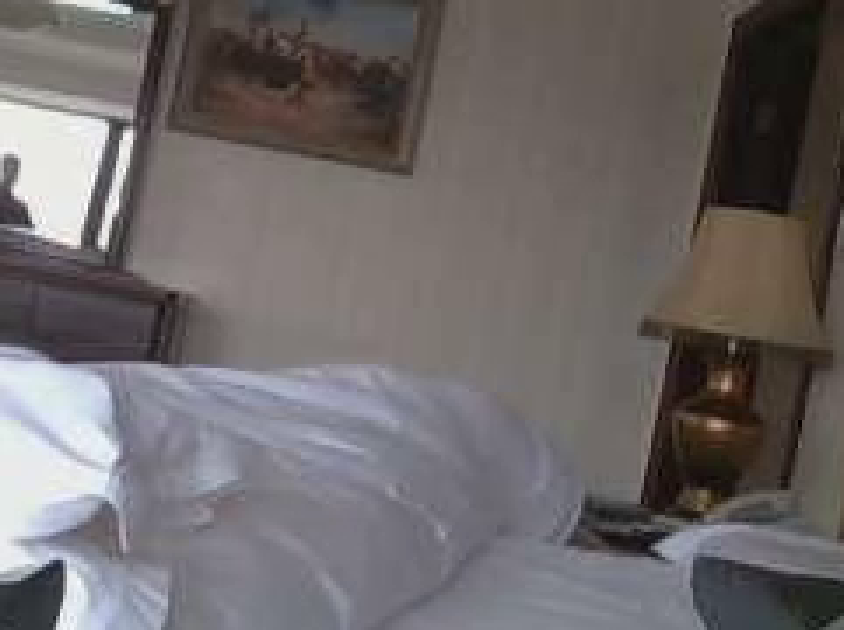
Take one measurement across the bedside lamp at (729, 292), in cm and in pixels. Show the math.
Actual span: about 55.6 cm
Opposite edges: (714, 207), (757, 448)
Span in the image = sqrt((757 - 714)^2 + (448 - 207)^2) = 245 px
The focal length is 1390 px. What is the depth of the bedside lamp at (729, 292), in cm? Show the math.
Distance = focal length * actual span / span in the image = 1390 * 55.6 / 245 = 315.4 cm
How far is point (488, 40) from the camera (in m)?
4.479
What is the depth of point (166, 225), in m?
4.448
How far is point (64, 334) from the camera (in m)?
3.958
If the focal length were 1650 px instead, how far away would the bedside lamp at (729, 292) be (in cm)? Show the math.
Distance = focal length * actual span / span in the image = 1650 * 55.6 / 245 = 374.4 cm
